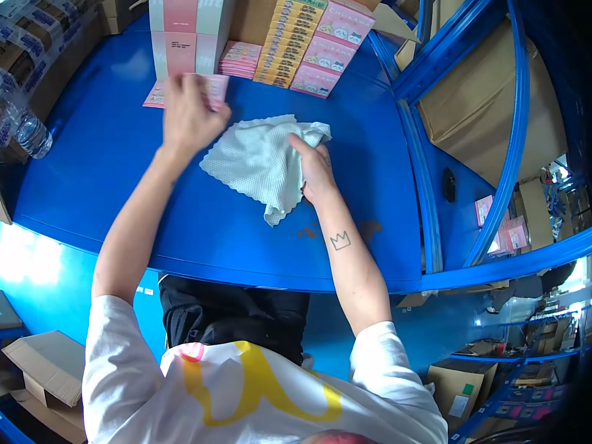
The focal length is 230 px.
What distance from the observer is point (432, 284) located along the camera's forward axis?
45.5 centimetres

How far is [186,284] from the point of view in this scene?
48.8 cm

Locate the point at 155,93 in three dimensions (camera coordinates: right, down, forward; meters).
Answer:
(-0.273, -0.253, 0.332)

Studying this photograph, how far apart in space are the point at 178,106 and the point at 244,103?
0.175 m

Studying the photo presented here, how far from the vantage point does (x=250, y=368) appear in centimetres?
31.3

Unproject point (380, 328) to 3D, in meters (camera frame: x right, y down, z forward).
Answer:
(0.135, 0.166, 0.311)

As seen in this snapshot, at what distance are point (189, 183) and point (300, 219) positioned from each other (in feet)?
0.641

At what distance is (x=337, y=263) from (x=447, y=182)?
46.4cm

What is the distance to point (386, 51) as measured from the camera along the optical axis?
0.739 meters

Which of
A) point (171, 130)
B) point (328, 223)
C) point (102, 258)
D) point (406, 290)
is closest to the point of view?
point (102, 258)

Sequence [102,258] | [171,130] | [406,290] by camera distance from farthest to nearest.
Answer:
[406,290]
[171,130]
[102,258]

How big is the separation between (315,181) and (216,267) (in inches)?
7.78

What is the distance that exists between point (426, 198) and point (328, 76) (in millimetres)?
378

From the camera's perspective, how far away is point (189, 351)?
35.4cm

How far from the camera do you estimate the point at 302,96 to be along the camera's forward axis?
0.476 m

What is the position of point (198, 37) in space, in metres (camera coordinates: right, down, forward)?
(-0.157, -0.315, 0.264)

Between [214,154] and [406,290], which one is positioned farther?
[406,290]

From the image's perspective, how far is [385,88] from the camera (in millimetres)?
628

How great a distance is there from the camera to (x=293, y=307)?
614 millimetres

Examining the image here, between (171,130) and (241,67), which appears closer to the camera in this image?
(171,130)

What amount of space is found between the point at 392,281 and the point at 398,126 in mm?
431

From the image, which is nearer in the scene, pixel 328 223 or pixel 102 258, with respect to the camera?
pixel 102 258

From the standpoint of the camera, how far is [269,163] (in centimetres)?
35.8
